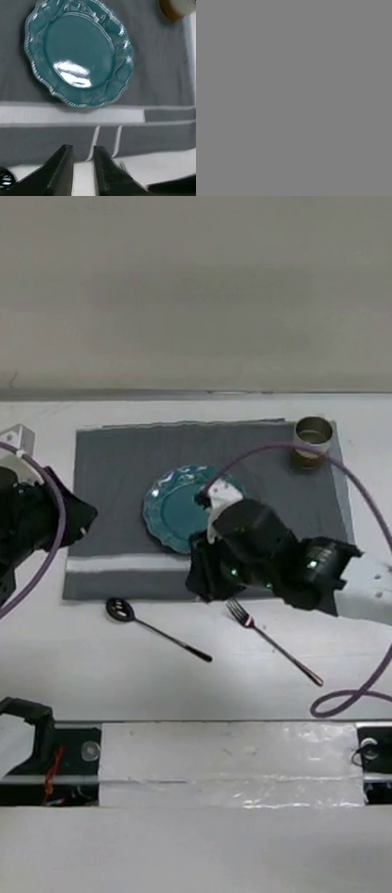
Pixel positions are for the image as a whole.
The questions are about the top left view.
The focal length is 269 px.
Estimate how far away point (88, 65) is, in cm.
46.3
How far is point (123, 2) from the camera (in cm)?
51.8
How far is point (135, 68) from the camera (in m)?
0.52
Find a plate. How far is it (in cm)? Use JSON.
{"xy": [78, 49], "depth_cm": 45.7}
